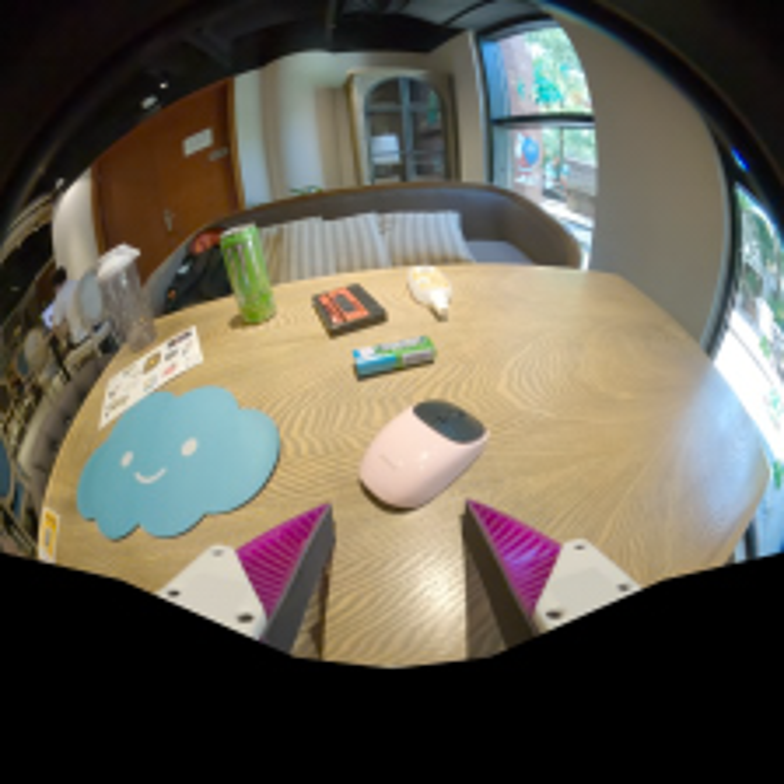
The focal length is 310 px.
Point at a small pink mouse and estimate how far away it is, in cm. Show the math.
Position in the image: (421, 449)
Opposite edges: (392, 424), (449, 481)
Span in the image = sqrt((449 - 392)^2 + (481 - 424)^2) = 81 px
Physical span ≈ 5.7 cm
Distance from the camera = focal length * physical span / span in the image = 310 * 5.7 / 81 = 21.8 cm
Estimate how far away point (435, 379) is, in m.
0.302
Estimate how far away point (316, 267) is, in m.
1.046
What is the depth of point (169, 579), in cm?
15.2
